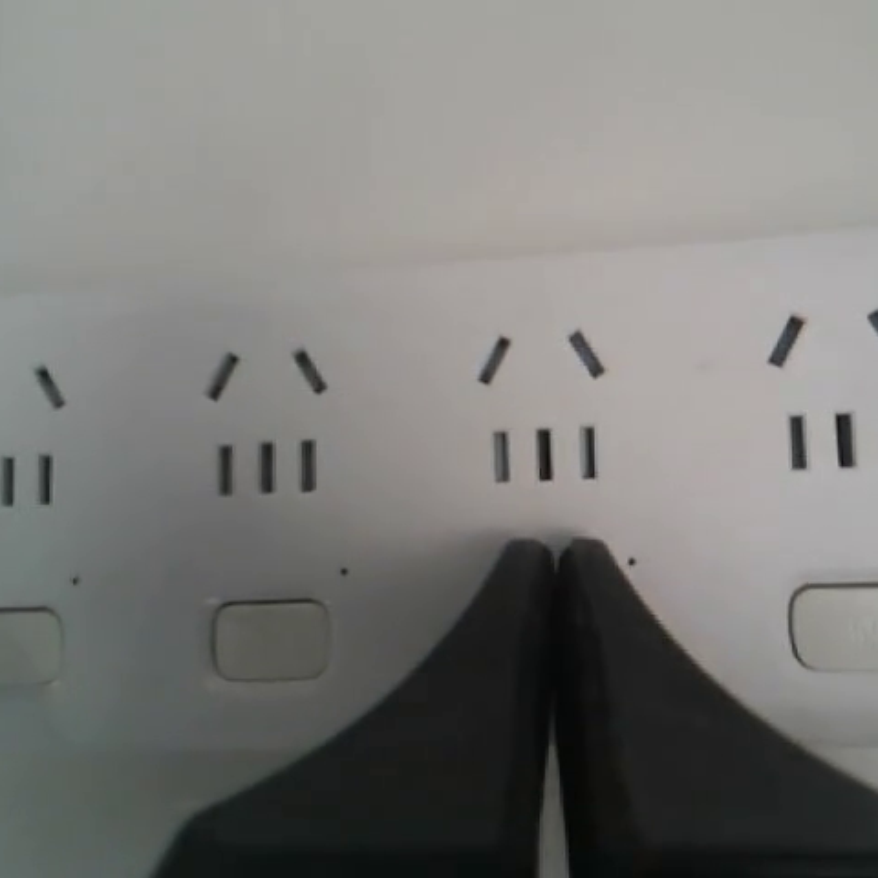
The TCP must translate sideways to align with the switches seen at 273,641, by 4 cm left.
